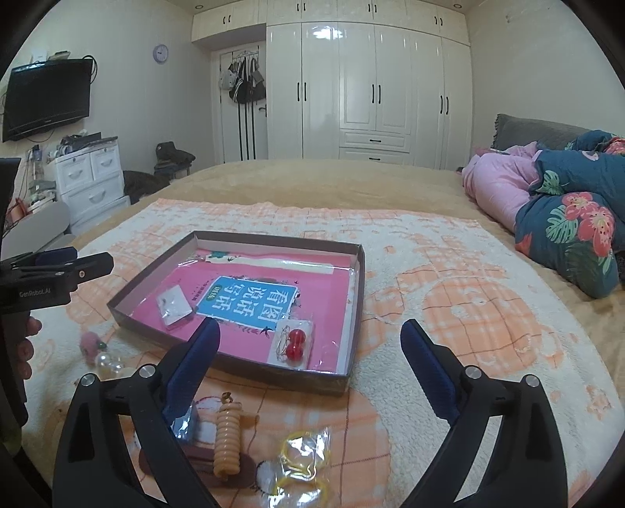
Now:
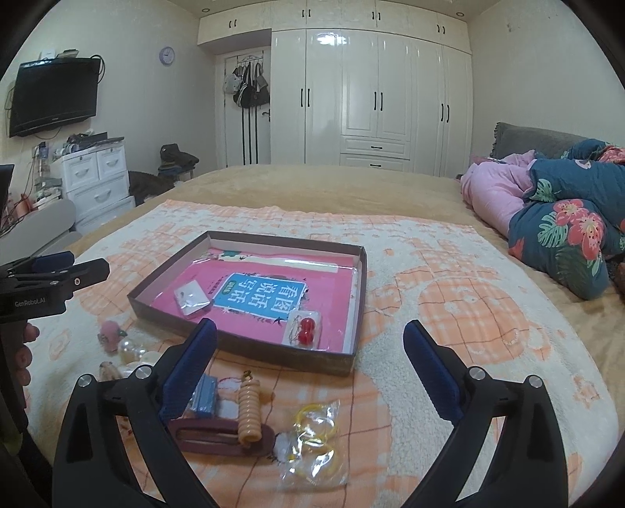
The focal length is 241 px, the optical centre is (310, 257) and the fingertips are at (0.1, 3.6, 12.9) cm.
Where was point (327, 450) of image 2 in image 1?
[315, 485]
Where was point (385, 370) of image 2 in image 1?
[385, 388]
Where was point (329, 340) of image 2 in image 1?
[322, 353]
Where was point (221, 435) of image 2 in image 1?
[199, 463]
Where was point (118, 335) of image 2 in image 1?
[97, 348]
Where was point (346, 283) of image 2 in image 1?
[342, 286]
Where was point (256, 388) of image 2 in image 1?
[236, 413]
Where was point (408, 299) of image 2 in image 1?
[412, 303]
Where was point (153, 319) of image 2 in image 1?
[134, 328]
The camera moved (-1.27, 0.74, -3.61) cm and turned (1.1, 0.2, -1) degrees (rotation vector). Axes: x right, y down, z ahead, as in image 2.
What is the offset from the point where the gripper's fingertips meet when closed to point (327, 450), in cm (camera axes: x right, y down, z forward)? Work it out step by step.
Same point in image 1: (315, 485)
Lens distortion: too large to triangulate
Estimated depth ~ 14.8 cm
Right of the camera ~ 1.4 cm
Down from the camera ~ 15.7 cm
From the fingertips = (right, down, depth) - fingertips = (1.4, 15.7, 14.8) - (0.1, 3.6, 12.9) = (1.3, 12.1, 1.9) cm
Between the fingers? no
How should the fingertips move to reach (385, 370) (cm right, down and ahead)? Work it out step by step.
Same point in image 1: (385, 388)
Lens distortion: too large to triangulate
Estimated depth ~ 22.2 cm
Right of the camera ~ 7.9 cm
Down from the camera ~ 11.8 cm
From the fingertips = (right, down, depth) - fingertips = (7.9, 11.8, 22.2) - (0.1, 3.6, 12.9) = (7.8, 8.2, 9.3) cm
Between the fingers? no
